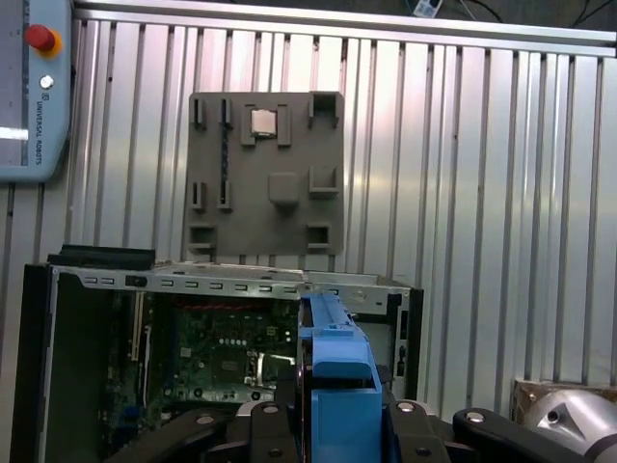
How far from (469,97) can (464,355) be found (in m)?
0.356

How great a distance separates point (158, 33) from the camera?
52.3 centimetres

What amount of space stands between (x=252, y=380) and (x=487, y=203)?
0.396m

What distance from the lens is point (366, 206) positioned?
0.523 metres

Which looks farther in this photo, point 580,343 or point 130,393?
point 580,343

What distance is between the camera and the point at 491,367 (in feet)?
1.705

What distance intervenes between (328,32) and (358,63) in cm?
5.9

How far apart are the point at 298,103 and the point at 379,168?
0.140m

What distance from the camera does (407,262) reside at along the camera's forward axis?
0.521 meters

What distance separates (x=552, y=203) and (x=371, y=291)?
0.351m

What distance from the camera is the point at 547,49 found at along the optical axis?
20.88 inches

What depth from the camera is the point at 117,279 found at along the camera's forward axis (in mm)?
340

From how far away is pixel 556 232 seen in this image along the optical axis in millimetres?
526

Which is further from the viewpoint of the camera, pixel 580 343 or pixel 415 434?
pixel 580 343

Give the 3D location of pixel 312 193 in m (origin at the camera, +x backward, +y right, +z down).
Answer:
(-0.487, 0.008, -0.054)

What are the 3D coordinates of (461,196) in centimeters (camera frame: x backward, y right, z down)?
(-52.4, 21.3, -5.4)

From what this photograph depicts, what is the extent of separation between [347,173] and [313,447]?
1.443 feet

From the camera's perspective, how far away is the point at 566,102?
53.2 centimetres

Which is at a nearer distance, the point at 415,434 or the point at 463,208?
the point at 415,434

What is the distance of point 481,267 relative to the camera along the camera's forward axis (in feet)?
1.715

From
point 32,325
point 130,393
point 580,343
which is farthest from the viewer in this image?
point 580,343

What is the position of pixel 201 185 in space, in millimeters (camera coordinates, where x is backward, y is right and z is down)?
(-497, -136, -65)

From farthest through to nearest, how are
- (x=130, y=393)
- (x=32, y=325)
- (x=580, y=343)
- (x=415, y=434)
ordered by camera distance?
(x=580, y=343) → (x=130, y=393) → (x=32, y=325) → (x=415, y=434)
